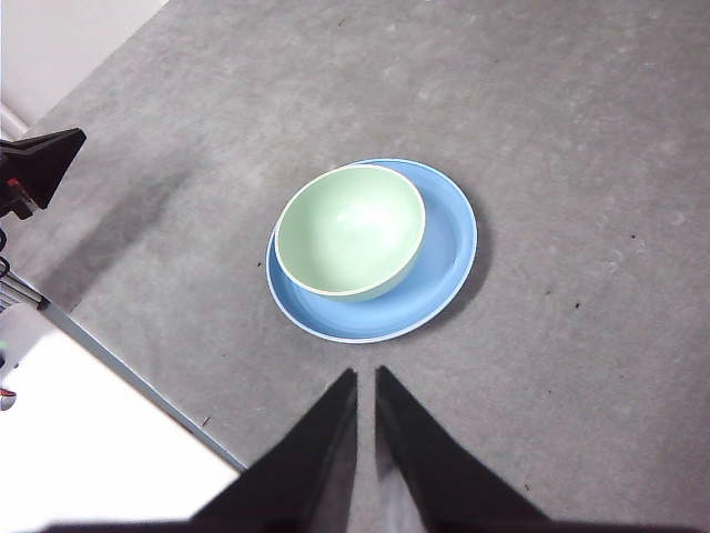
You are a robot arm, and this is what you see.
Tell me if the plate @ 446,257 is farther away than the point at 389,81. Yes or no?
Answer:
No
